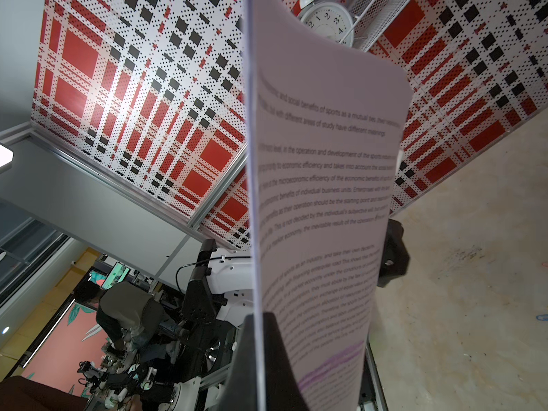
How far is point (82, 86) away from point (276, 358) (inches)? Around 29.5 inches.
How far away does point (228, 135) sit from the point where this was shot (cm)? Around 60.6 centimetres.
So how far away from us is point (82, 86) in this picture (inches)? Around 21.4 inches.
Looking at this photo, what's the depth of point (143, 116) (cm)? Around 58.1 centimetres.
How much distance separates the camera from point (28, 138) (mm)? Around 614 millimetres.
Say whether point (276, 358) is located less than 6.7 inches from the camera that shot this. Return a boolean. True
